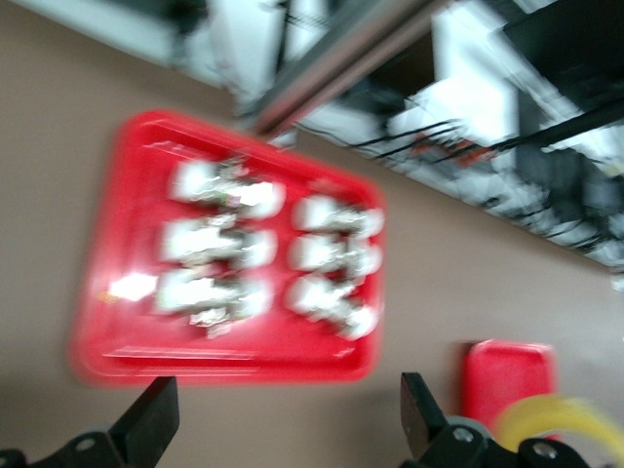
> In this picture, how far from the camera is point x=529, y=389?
70.5 cm
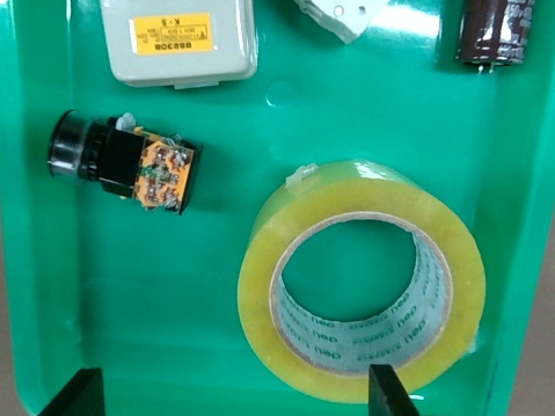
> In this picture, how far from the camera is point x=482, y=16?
19.7 cm
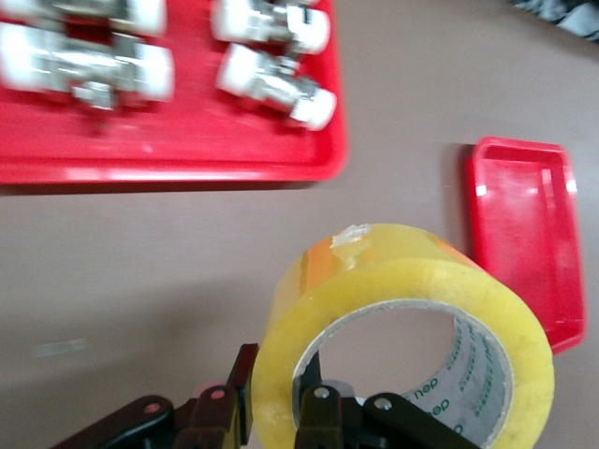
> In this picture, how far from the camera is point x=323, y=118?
35.4 cm
